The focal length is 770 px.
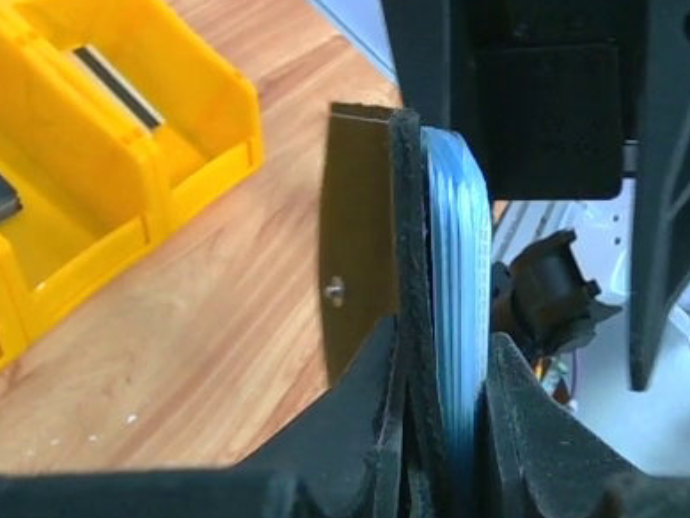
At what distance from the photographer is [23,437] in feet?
1.533

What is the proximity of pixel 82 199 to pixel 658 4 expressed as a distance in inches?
18.23

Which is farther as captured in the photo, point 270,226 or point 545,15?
point 270,226

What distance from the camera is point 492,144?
22.2 cm

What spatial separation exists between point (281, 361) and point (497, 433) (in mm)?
500

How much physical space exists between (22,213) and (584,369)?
0.532 metres

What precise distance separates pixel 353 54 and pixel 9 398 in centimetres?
50.7

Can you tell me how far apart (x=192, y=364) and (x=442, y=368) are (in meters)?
0.461

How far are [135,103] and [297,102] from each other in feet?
0.555

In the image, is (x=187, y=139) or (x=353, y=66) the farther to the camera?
(x=353, y=66)

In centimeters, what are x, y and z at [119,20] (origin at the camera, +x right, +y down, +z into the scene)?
(-16.9, -18.2, 61.0)

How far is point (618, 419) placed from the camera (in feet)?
2.483

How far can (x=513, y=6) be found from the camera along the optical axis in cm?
19.8

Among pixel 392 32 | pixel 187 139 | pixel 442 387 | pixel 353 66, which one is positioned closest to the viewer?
pixel 442 387

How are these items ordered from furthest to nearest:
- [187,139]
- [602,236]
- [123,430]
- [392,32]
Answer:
[187,139], [602,236], [123,430], [392,32]

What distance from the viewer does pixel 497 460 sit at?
0.081 metres

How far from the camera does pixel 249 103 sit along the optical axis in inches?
23.45

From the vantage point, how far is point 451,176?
10.3 cm

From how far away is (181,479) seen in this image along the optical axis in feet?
0.118

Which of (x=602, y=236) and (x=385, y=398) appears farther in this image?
(x=602, y=236)

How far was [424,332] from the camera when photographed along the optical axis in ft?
0.331

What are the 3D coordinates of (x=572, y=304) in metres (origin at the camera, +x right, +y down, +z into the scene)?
(0.179, 0.036, 0.585)

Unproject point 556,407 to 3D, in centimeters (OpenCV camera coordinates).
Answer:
(2.7, 1.9, 9.6)
